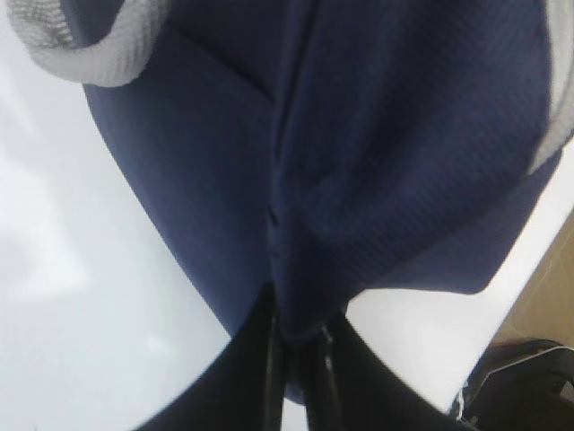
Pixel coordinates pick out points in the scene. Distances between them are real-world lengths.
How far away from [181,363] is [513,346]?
0.880 meters

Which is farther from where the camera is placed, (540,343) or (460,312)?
(540,343)

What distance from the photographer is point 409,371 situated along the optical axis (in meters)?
0.238

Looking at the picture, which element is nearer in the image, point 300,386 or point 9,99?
point 300,386

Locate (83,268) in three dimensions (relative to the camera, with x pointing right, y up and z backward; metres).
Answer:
(-0.125, -0.041, -0.273)

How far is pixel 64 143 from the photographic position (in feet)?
1.012

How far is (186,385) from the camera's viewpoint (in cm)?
24.3

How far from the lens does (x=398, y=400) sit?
68 mm

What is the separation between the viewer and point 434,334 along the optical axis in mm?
244

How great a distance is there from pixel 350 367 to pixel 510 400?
2.762 feet

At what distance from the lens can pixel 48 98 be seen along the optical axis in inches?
12.72

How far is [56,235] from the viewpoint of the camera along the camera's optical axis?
283 mm

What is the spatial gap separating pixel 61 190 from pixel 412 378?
246mm

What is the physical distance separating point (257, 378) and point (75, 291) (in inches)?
9.06

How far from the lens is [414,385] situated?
9.35 inches

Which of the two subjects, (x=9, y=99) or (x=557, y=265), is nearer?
(x=9, y=99)

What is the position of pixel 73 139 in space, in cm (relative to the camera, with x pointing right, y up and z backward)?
(-14.9, 4.3, -30.9)

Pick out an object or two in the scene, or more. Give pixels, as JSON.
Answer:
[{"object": "blue fabric", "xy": [386, 135]}]
